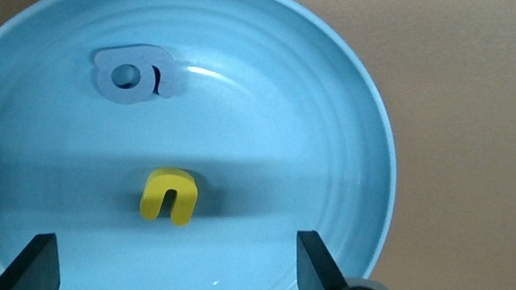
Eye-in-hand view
### Does the hand's line of travel pass the round light blue shallow plate at pixel (276,120) at a distance of 3 cm or less?
1: Yes 2: No
2: No

### How deep is the round light blue shallow plate at pixel (276,120) relative to the fingertips, in the gripper's pointing direction?
1: 3.8 cm 2: 2.5 cm 3: 5.6 cm 4: 8.2 cm
2: 2.5 cm

